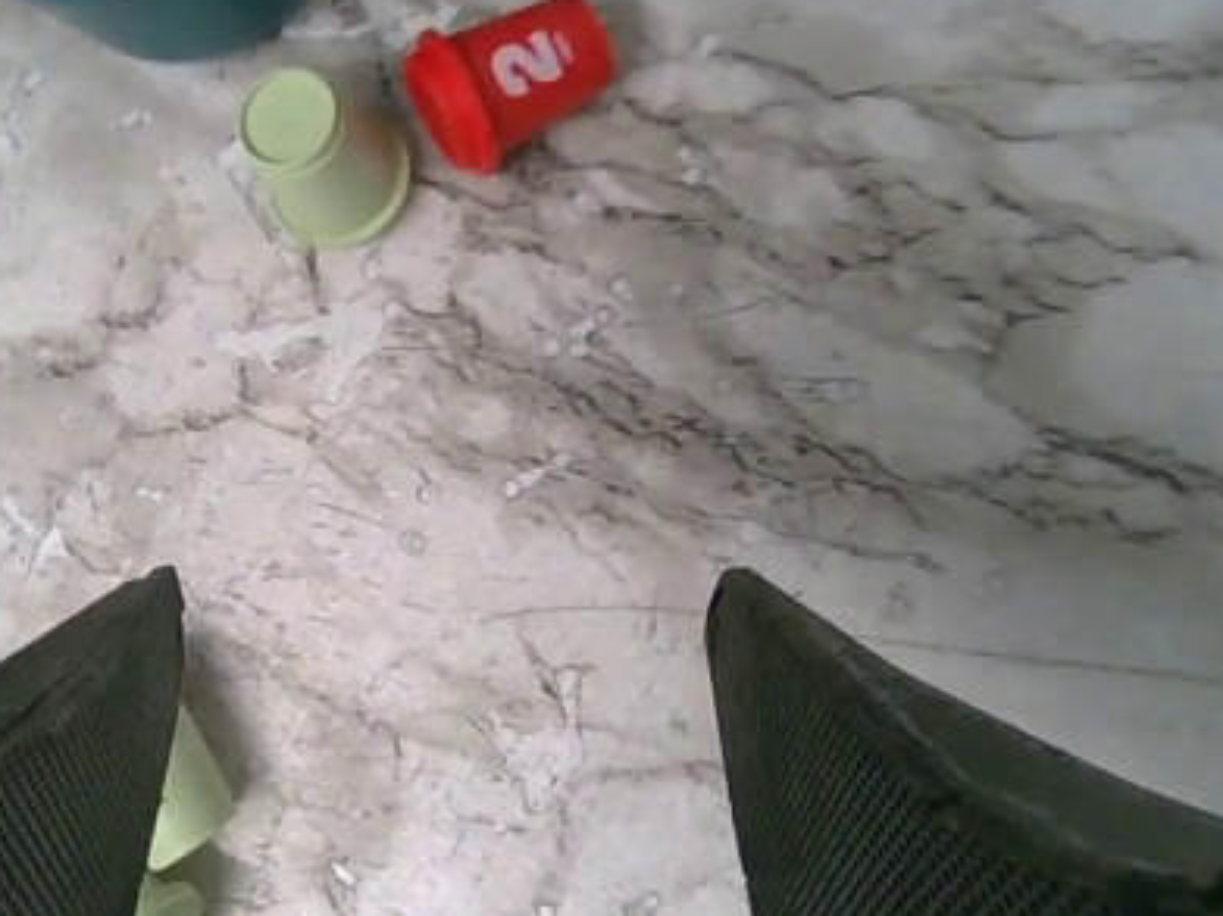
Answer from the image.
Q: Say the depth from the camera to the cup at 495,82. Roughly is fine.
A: approximately 28 centimeters
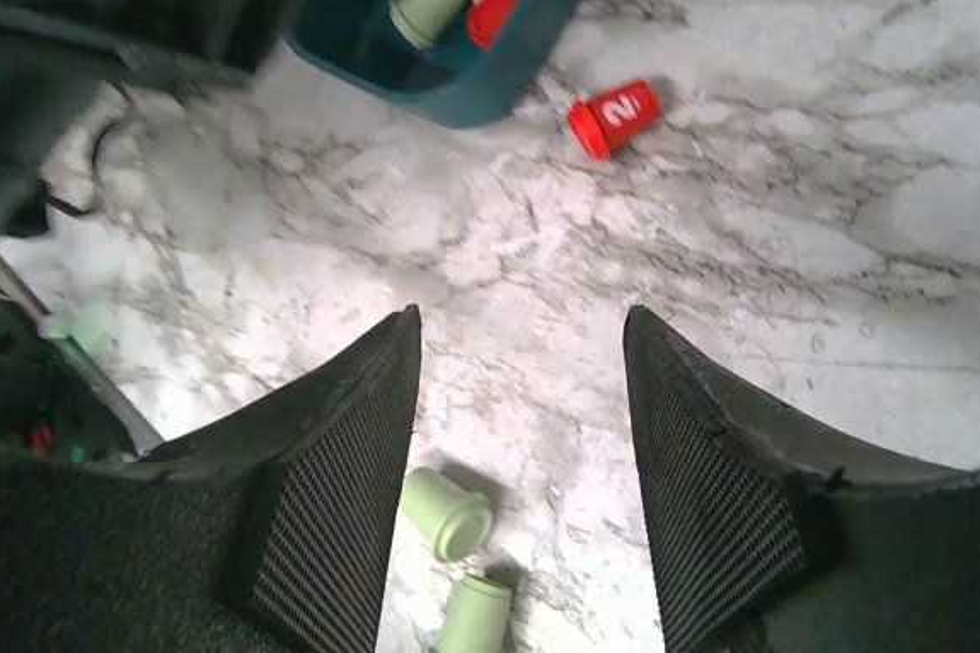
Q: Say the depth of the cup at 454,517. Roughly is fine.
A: approximately 31 centimeters
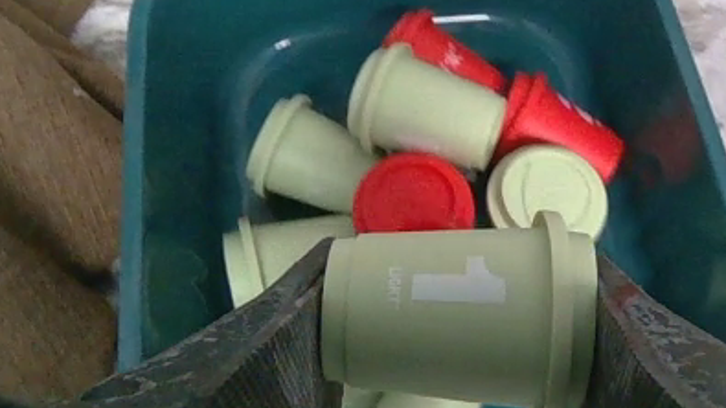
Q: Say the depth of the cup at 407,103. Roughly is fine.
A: approximately 22 centimeters
